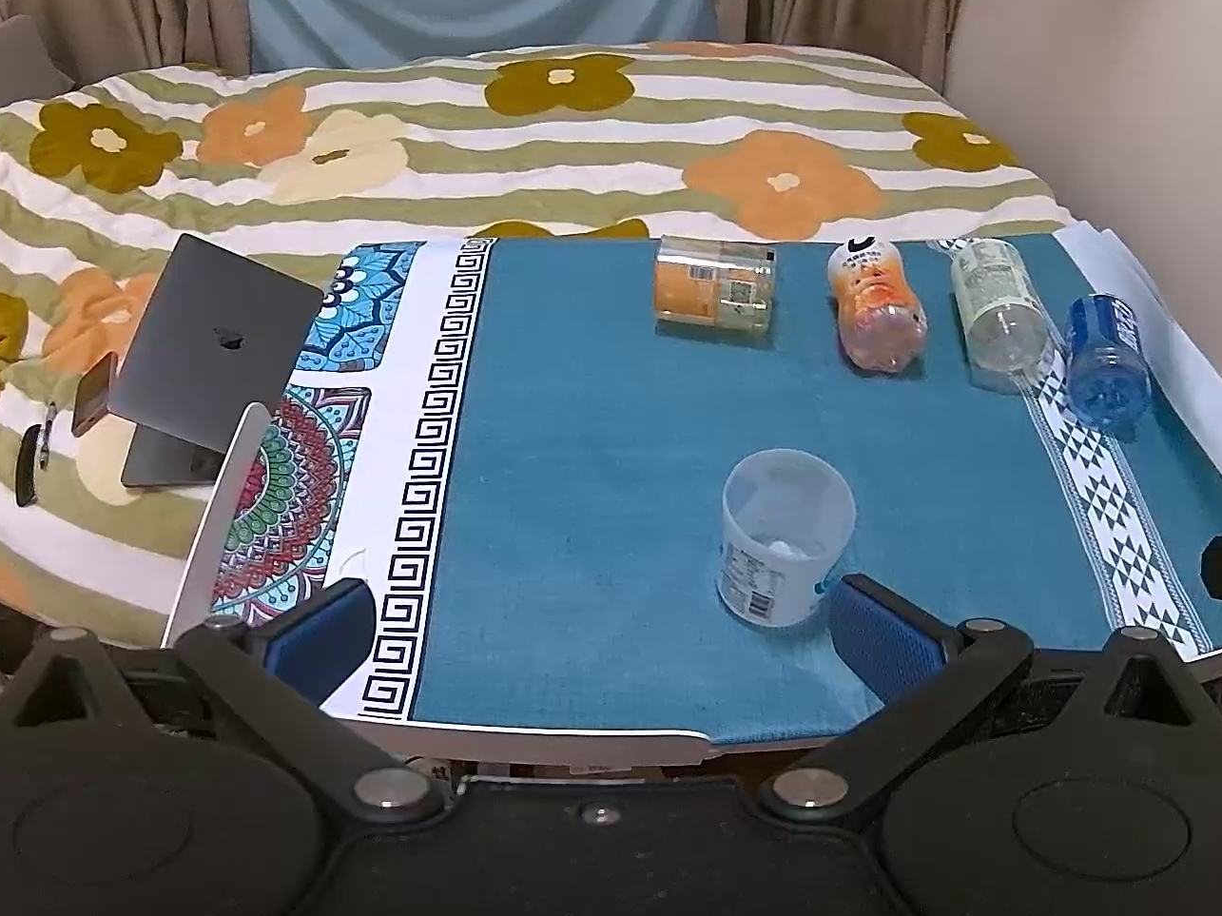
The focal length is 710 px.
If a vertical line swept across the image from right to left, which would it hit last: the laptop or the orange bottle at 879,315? The laptop.
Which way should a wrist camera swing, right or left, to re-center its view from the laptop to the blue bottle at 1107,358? Right.
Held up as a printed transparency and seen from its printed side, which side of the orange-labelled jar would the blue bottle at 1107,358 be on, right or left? Right.
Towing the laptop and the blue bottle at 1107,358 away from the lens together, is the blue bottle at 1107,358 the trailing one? Yes.
